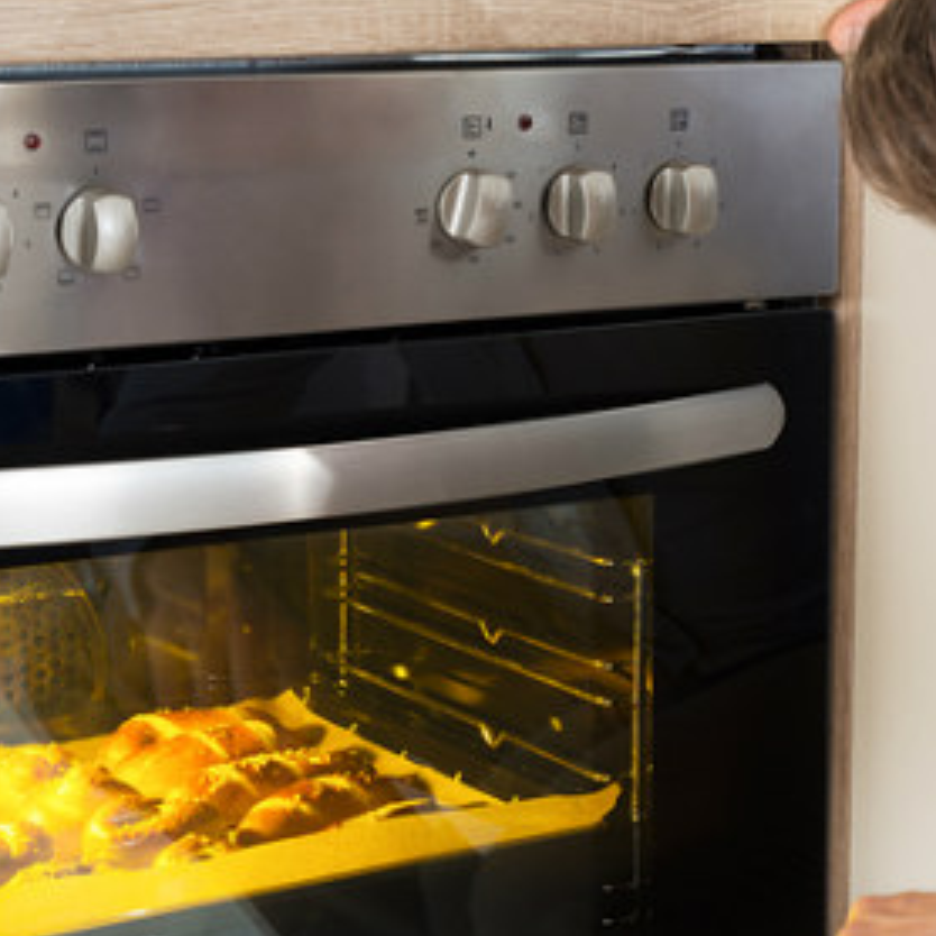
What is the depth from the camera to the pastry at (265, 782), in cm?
137.3
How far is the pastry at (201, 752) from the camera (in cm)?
135.5
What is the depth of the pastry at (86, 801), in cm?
133.2
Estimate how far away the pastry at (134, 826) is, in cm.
135.0
